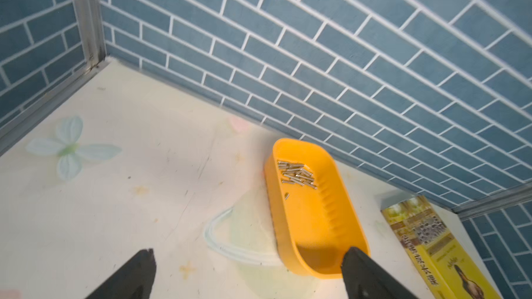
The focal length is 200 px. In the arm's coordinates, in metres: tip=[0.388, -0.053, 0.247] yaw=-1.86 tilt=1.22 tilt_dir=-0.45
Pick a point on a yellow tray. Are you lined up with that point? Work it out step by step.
Yellow tray: at (318, 228)
Going straight down, the gripper lands at: (173, 296)
Gap right in the image ≈ 0.269 m
Gap up in the image ≈ 0.116 m
Image right, in the arm's axes = (cos(yaw), sin(yaw)) = (cos(-1.86), sin(-1.86)) = (-0.285, -0.958)
Image up, in the arm's axes = (-sin(yaw), cos(yaw)) = (0.958, -0.285)
Move = gap right × image right + gap up × image up = 0.269 × (-0.285, -0.958) + 0.116 × (0.958, -0.285) = (0.034, -0.291) m
Target = tip + move = (0.388, -0.053) + (0.034, -0.291) = (0.422, -0.344) m
Length of the move = √(0.034² + (-0.291)²) = 0.293 m
Lined up (within 0.02 m)? 0.293 ≥ 0.02, so no
